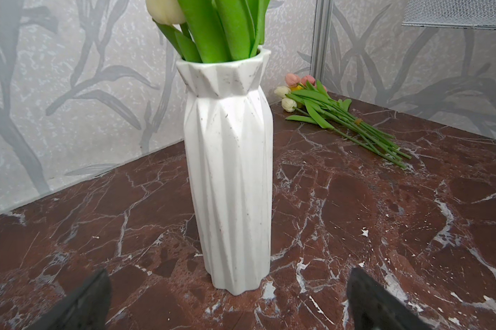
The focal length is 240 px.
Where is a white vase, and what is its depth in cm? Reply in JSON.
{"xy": [228, 115], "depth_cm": 16.8}
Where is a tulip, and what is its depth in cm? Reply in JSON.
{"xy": [164, 9], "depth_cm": 14.9}
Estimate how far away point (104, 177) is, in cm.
47.3
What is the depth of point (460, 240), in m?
0.309
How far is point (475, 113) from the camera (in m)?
0.541
